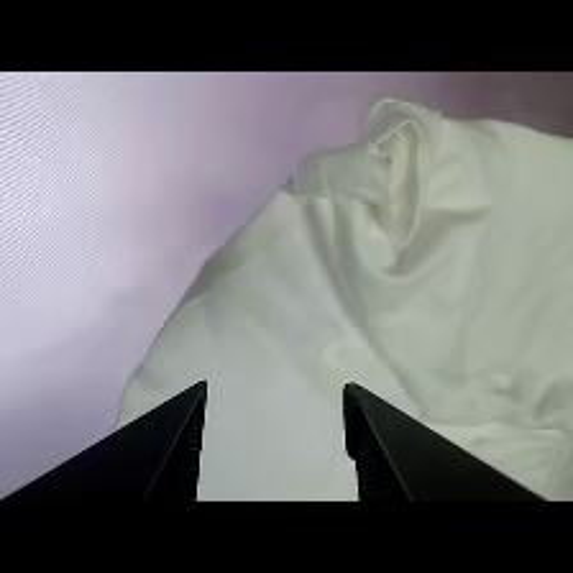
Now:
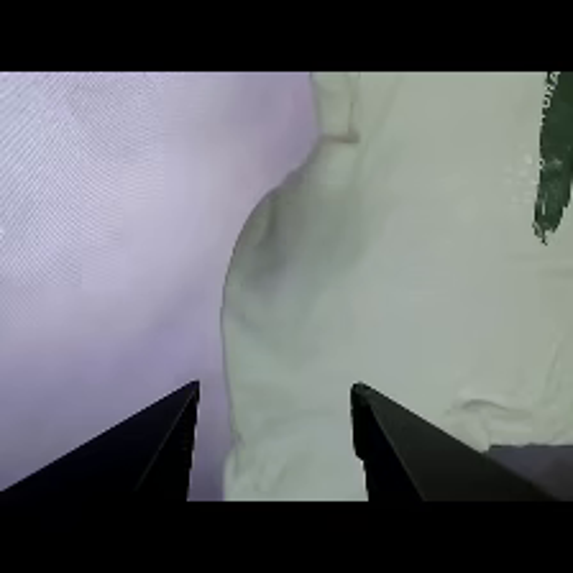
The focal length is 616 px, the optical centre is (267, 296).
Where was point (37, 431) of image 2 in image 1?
out of view
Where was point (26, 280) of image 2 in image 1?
out of view
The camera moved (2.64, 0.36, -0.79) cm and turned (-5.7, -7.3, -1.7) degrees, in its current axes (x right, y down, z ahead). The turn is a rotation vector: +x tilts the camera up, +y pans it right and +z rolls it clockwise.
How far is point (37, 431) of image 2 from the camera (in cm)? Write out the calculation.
In image 1: out of view, so can't triangulate
Depth by eye ≈ 31.0 cm
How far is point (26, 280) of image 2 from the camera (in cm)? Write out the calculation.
In image 1: out of view, so can't triangulate
Depth by eye ≈ 28.5 cm
